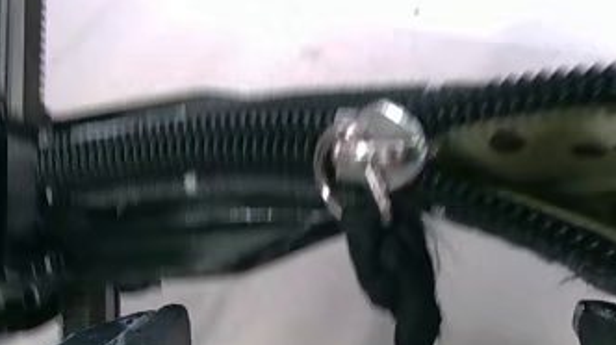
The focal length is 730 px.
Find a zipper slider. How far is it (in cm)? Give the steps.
Pixel: (372, 147)
Edge pixels: (332, 213), (401, 108)
Apparent size = sqrt((401 - 332)^2 + (213 - 108)^2) = 126 px
Actual size ≈ 1.6 cm
Depth = focal length * actual size / apparent size = 730 * 1.6 / 126 = 9.3 cm
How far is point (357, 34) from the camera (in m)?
0.265
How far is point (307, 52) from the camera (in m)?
0.275
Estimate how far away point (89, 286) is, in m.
0.150
